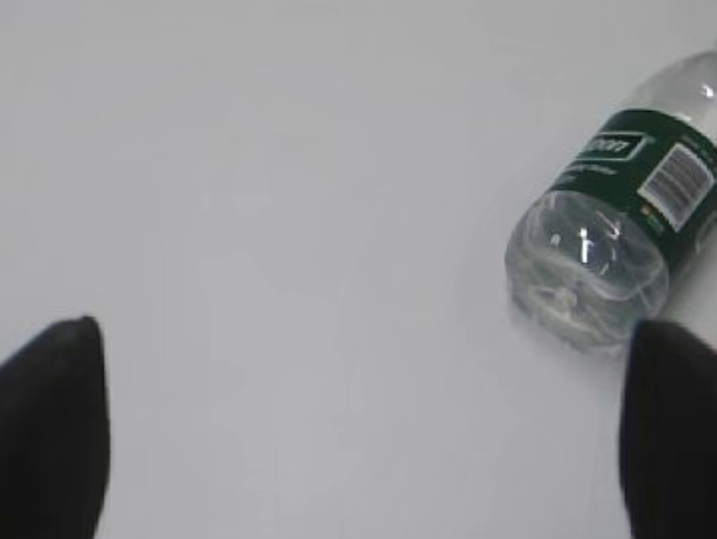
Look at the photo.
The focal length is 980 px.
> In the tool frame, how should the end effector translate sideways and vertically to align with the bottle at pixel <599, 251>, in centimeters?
right 8.8 / down 9.1
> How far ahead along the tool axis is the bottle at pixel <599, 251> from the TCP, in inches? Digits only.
8.3
